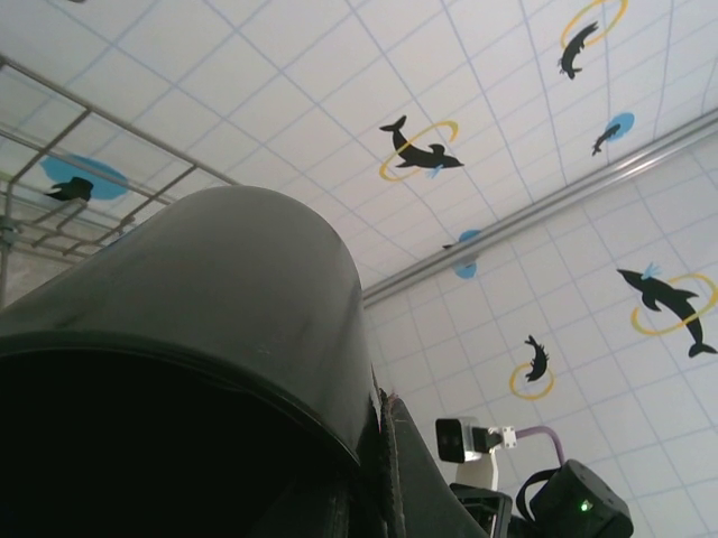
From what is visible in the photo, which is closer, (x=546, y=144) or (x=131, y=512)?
(x=131, y=512)

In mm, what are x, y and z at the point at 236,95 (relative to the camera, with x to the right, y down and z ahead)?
(-126, -182, 455)

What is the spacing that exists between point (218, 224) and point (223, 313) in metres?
0.034

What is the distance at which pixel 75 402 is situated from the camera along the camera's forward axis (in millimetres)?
109

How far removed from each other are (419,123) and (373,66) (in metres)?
0.122

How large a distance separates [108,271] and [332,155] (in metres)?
0.526

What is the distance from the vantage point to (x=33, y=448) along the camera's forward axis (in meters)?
0.099

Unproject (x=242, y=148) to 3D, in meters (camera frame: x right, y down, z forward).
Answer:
(-0.137, -0.146, 0.522)

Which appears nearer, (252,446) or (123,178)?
(252,446)

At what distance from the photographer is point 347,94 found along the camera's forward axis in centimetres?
49.8

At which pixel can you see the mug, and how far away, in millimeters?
(224, 291), 75 millimeters

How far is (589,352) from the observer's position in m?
0.776

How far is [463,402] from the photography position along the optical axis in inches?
33.99

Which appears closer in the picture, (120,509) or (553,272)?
(120,509)

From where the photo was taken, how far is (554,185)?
2.705ft

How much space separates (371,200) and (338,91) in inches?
9.02

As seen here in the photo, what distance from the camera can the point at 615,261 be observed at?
2.590 feet

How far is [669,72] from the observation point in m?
0.628
